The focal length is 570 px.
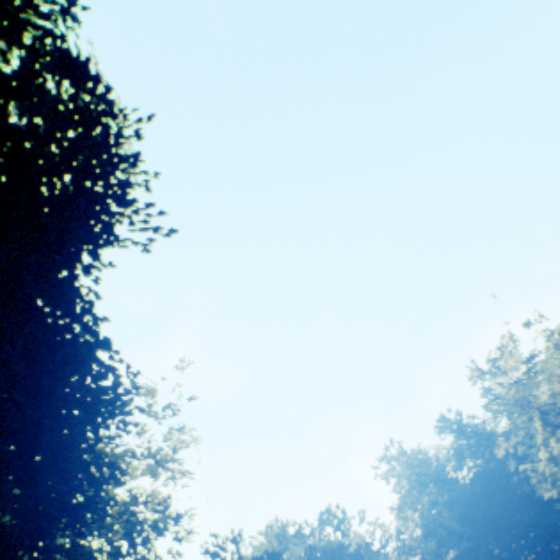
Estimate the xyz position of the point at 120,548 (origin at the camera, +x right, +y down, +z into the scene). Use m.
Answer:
(-9.43, 15.82, 32.52)

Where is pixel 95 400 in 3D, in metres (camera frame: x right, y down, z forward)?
(-6.20, 4.22, 19.84)

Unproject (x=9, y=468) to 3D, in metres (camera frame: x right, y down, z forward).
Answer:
(-7.19, 5.14, 15.62)

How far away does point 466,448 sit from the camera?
73792mm

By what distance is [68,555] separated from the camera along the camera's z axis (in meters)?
29.0

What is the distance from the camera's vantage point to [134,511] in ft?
127

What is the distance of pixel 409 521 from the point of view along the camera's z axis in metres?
65.9

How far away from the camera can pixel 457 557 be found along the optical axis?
64.5 meters

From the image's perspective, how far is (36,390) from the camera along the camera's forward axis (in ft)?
53.3

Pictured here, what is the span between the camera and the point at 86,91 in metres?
16.8

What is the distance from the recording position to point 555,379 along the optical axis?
28.4 metres

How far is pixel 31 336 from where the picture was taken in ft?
42.7
